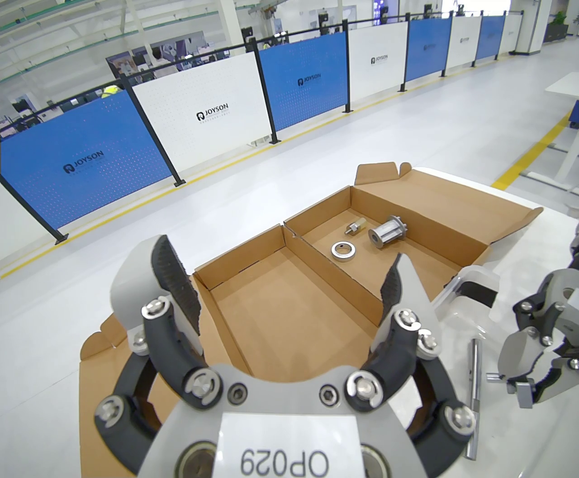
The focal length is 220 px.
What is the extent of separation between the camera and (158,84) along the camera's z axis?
82.32 inches

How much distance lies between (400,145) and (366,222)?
2319 millimetres

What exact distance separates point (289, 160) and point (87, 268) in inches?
88.60

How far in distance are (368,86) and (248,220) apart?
3.409m

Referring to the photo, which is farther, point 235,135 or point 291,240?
point 235,135

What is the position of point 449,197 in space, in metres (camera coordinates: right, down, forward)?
(0.418, -0.117, 0.522)

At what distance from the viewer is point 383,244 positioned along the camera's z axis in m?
0.452

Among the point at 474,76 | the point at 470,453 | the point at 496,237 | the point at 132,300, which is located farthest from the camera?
the point at 474,76

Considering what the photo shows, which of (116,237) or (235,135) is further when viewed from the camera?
(235,135)

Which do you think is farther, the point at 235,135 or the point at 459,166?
the point at 235,135

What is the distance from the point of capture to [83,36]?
108.06 inches

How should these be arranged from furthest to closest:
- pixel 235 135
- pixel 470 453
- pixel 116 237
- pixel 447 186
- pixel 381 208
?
pixel 235 135, pixel 116 237, pixel 447 186, pixel 381 208, pixel 470 453

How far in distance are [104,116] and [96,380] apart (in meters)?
2.619

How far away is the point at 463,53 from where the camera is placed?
4.079 metres

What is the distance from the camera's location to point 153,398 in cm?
29.8

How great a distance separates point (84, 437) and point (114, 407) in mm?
396

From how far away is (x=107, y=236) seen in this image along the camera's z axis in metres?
2.077

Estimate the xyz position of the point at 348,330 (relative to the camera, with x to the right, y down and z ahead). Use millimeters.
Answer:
(109, 139, 350)

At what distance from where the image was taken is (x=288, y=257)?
0.493 meters

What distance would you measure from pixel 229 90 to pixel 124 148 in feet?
4.389

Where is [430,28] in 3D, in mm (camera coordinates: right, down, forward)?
(2616, -3790, 3410)

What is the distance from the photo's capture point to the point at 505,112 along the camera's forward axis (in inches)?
97.58

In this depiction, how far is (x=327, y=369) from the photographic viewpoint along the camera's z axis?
0.315 metres
